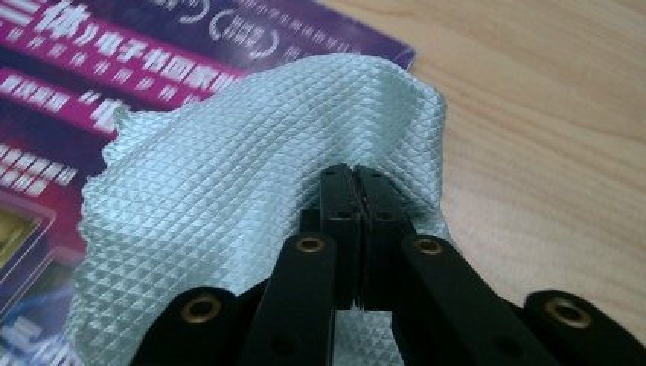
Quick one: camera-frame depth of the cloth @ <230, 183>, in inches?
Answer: 3.7 in.
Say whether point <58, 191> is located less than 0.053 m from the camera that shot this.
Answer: Nope.
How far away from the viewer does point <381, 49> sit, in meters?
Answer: 0.134 m.
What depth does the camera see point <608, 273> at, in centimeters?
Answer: 11.0 cm.
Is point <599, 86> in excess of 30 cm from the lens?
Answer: Nope.
